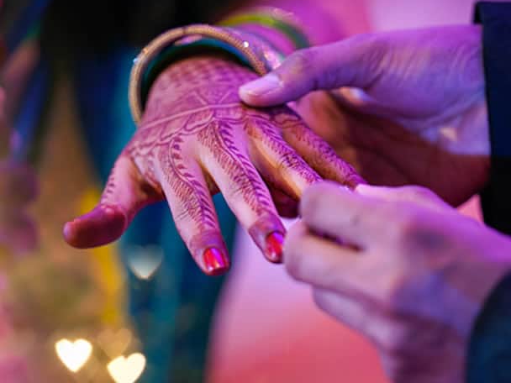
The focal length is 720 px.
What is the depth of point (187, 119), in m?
0.315
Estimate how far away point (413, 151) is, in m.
0.385
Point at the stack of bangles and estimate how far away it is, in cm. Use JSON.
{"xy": [228, 36], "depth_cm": 33.7}
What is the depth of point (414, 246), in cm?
22.3
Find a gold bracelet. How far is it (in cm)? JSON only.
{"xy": [191, 36], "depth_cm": 34.5}
